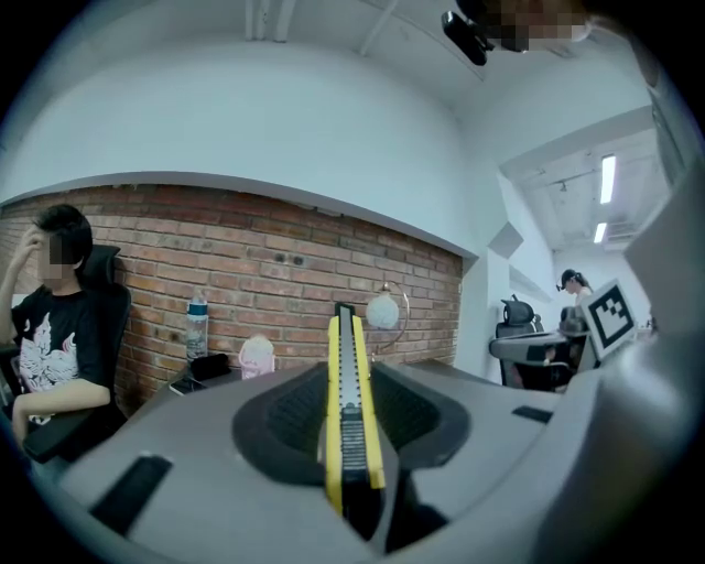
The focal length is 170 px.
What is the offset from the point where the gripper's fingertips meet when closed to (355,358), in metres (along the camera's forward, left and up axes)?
(0.004, 0.004, -0.003)

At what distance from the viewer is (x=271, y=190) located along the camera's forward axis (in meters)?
0.51

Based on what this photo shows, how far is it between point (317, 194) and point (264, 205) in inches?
9.00

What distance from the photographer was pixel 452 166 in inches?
34.76

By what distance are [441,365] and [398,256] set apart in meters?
0.63

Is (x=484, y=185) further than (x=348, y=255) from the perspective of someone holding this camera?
Yes

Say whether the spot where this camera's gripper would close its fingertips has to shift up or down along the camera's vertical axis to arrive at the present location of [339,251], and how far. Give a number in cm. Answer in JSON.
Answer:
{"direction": "up", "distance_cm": 17.9}

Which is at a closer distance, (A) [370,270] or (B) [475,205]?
(A) [370,270]

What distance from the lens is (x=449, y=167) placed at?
0.87m

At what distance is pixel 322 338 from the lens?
643 millimetres

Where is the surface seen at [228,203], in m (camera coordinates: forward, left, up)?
(0.525, 0.469, 0.303)

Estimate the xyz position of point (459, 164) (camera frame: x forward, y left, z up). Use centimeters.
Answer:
(93.5, -80.6, 85.6)

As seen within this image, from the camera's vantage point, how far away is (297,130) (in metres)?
0.50

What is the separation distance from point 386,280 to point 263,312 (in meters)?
0.55

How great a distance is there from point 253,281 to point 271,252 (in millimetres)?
125

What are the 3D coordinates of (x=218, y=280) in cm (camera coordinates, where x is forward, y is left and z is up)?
(50.9, 47.2, 0.4)

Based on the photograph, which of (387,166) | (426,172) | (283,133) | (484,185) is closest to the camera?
(283,133)

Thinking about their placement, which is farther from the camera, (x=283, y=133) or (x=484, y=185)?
(x=484, y=185)

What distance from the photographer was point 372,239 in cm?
76.0

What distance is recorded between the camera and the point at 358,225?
0.73m

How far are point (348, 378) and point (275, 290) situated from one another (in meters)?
0.56

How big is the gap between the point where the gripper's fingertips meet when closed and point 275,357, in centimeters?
59.1

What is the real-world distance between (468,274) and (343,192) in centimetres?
95.0

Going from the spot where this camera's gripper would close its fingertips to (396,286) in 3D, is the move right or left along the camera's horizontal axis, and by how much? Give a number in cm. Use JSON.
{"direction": "right", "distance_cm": 21.9}

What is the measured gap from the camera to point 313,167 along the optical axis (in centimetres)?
52.4

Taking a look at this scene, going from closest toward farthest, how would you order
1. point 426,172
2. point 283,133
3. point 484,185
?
point 283,133
point 426,172
point 484,185

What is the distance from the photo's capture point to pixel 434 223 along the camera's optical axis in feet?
2.45
